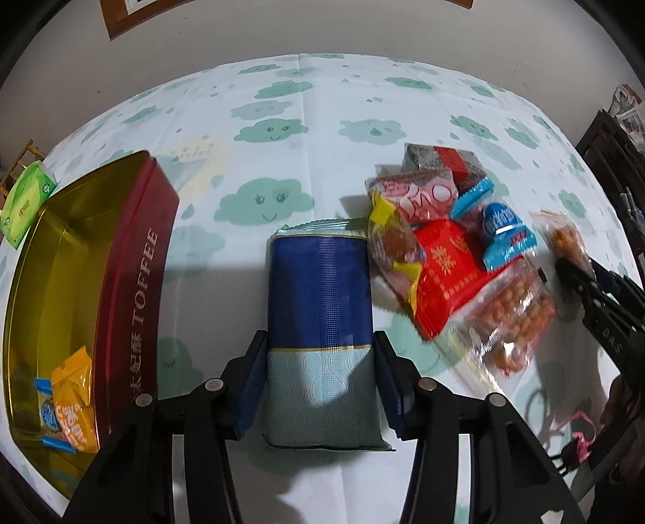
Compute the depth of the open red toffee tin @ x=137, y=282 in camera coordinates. roughly 11.2 centimeters
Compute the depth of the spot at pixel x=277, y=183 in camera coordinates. roughly 17.2 centimeters
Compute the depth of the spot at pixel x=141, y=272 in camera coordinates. roughly 11.7 centimeters
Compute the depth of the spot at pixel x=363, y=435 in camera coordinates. roughly 8.8 centimeters
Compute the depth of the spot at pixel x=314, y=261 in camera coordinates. roughly 12.3 centimeters
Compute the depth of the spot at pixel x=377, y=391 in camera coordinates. roughly 9.9 centimeters
